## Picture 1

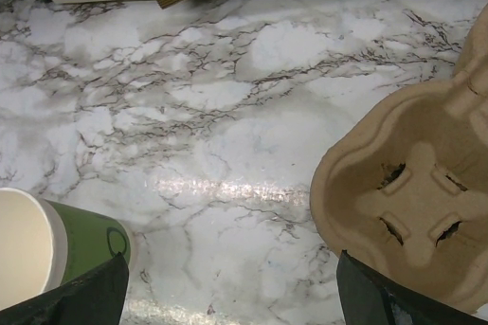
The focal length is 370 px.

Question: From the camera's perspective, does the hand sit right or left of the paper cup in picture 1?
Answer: right

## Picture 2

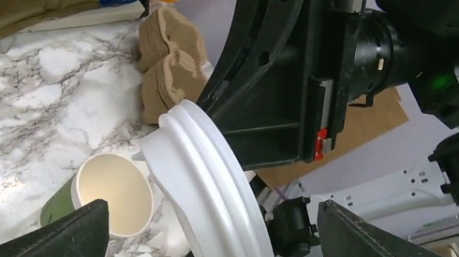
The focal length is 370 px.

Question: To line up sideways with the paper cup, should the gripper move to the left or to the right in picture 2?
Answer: left

